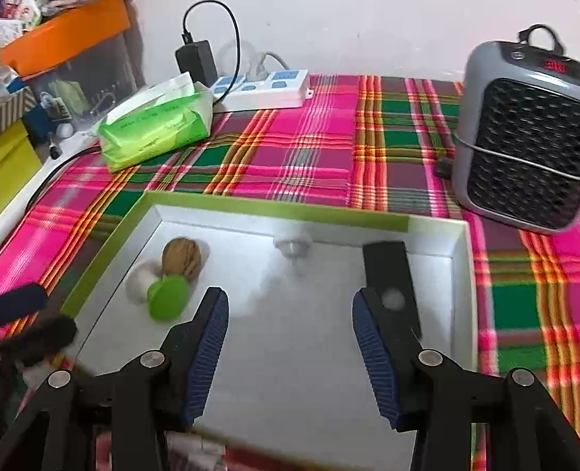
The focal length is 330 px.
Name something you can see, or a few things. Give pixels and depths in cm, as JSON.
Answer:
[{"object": "power strip", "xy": [268, 92], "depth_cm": 37.6}, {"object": "grey heater", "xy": [533, 145], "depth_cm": 15.9}, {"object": "green tissue pack", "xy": [157, 129], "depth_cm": 33.2}, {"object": "green-and-white spool", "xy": [163, 291], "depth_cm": 18.8}, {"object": "brown walnut", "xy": [181, 256], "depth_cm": 20.8}]

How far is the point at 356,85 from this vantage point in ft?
1.357

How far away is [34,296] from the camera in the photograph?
14.6cm

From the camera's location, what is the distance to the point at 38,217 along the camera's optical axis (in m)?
0.313

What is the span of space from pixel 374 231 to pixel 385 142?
0.476 ft

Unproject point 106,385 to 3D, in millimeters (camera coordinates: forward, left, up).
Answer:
(71, 49, -41)

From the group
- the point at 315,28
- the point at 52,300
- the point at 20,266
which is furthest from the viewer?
the point at 315,28

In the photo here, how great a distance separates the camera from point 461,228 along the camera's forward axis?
0.596 feet

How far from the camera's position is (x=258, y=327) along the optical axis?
0.194m

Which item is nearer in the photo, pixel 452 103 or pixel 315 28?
pixel 452 103

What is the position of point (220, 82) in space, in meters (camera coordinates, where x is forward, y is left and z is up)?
(0.418, 0.098, 0.215)

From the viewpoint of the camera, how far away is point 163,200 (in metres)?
0.248

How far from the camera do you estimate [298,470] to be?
5.30 inches

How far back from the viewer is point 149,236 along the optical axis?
0.256 metres

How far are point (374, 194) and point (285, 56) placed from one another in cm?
34.6

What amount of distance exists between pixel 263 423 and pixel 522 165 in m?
0.222

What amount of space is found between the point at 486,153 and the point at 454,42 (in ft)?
1.046

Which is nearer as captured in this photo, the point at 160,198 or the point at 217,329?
the point at 217,329
